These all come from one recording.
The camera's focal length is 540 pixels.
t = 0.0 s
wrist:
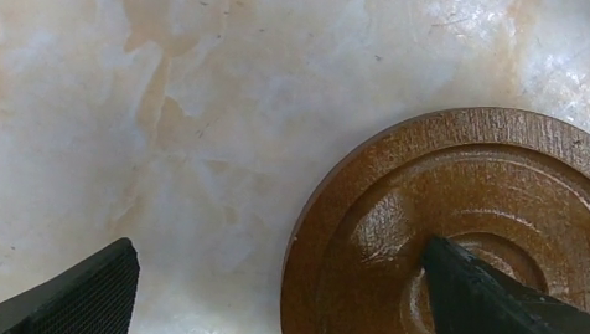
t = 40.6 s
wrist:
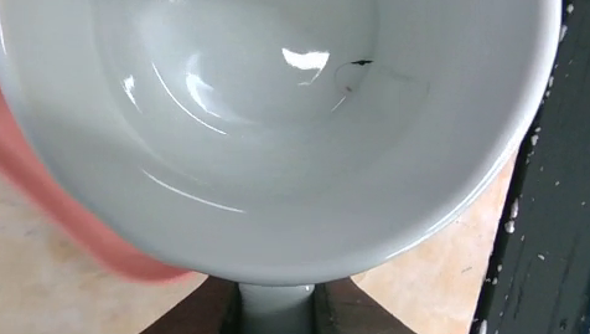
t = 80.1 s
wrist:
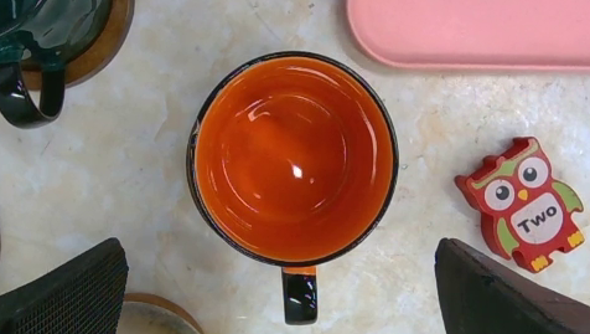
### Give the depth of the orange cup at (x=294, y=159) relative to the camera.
307 millimeters

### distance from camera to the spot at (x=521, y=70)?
319 millimeters

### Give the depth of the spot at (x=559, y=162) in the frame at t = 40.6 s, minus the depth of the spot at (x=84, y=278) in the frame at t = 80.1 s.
163 millimeters

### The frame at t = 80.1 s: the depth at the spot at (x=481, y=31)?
319 millimeters

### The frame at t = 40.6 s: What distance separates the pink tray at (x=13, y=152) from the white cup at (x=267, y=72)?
150 millimeters

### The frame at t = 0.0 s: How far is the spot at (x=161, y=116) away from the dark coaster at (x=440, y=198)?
81 millimeters

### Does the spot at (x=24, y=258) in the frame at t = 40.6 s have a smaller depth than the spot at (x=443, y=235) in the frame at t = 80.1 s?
yes

